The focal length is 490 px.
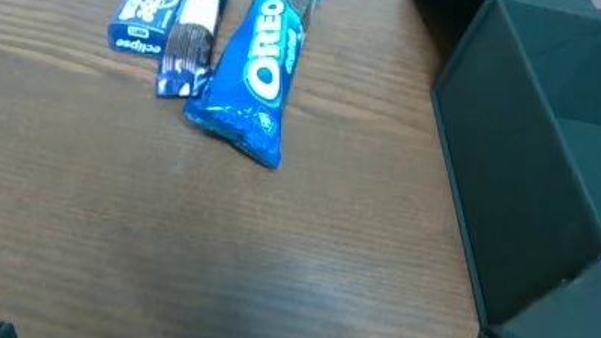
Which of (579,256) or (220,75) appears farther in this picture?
(220,75)

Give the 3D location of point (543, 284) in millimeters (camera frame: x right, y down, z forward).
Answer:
(102, 50, 220)

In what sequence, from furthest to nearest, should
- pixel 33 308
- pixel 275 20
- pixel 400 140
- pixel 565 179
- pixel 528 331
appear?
pixel 400 140, pixel 275 20, pixel 528 331, pixel 565 179, pixel 33 308

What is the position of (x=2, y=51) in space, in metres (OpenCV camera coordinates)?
(-0.187, -0.074, 0.286)

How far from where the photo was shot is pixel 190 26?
302 mm

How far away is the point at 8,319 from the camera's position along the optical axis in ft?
0.629

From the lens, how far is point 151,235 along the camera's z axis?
0.769 feet

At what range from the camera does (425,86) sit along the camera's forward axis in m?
0.370

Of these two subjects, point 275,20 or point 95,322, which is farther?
point 275,20

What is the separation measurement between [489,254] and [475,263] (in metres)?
0.012

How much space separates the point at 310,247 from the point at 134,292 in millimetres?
91

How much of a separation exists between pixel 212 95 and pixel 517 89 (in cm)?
16.0

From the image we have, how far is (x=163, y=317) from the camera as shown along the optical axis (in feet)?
0.691

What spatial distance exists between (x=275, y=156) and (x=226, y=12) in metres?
0.156

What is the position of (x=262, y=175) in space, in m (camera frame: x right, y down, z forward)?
(-0.023, 0.003, 0.276)

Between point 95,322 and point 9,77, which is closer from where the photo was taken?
point 95,322

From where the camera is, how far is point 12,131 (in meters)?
0.251

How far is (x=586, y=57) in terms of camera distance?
0.340 metres

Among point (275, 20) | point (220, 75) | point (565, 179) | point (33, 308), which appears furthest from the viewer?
point (275, 20)

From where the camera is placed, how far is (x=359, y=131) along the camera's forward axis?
320 millimetres

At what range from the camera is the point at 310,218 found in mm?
266

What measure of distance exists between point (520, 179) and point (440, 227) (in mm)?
53

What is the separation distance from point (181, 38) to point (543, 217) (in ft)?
0.713
